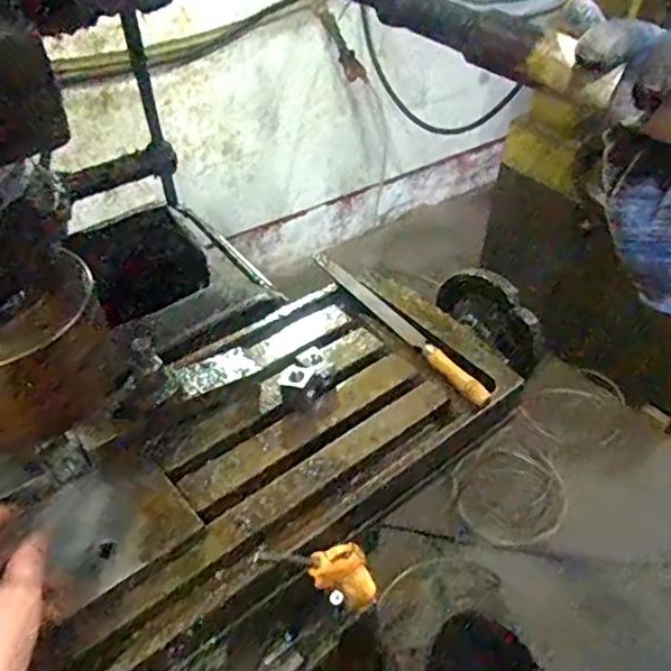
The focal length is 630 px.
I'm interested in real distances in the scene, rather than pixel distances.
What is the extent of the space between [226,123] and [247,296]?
1.210 m

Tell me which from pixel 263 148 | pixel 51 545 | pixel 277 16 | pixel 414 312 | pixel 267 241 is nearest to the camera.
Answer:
pixel 51 545

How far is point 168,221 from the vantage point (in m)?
0.749

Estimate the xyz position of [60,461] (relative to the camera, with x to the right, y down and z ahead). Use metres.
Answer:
(-0.215, 0.099, 0.499)

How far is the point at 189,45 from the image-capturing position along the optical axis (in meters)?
1.599

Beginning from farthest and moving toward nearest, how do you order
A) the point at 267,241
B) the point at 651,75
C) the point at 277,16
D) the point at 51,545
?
1. the point at 267,241
2. the point at 277,16
3. the point at 51,545
4. the point at 651,75

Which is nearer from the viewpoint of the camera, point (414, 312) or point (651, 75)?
point (651, 75)

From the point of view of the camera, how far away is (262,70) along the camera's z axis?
1726 mm

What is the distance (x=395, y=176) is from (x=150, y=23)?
1.021 metres

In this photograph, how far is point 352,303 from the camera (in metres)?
0.742

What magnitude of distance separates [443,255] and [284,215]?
0.543 m

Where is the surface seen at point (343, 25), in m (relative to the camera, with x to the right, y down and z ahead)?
(0.025, -0.885, 1.824)

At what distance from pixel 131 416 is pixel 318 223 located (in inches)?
67.79

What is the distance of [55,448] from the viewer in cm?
50.2

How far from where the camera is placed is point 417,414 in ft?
1.852

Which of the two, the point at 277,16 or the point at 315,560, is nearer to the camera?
the point at 315,560

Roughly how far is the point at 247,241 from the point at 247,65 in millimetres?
547

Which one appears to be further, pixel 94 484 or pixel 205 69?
pixel 205 69

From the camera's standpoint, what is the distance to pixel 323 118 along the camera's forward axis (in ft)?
6.314

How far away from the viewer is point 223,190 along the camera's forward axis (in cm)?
185.2

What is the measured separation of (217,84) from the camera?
168.9cm

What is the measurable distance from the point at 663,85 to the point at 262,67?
5.394ft

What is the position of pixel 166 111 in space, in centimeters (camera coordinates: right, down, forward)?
(-43.4, -57.5, 165.6)
